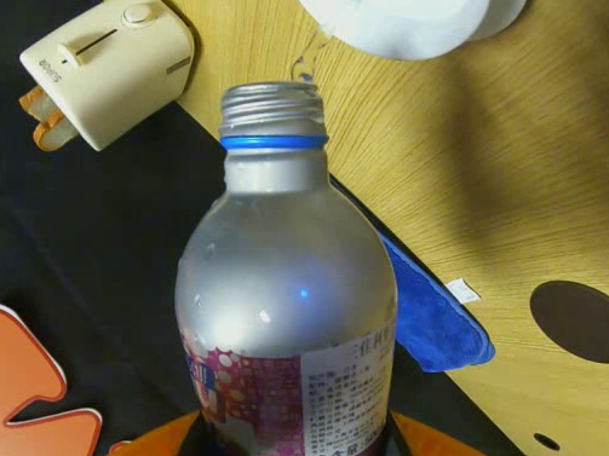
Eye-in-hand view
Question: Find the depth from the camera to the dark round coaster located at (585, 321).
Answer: Around 23.2 centimeters.

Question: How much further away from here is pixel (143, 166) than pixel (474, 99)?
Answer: Around 31.8 centimeters.

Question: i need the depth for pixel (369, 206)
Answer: Around 37.1 centimeters.

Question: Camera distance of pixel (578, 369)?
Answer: Around 27.5 centimeters.

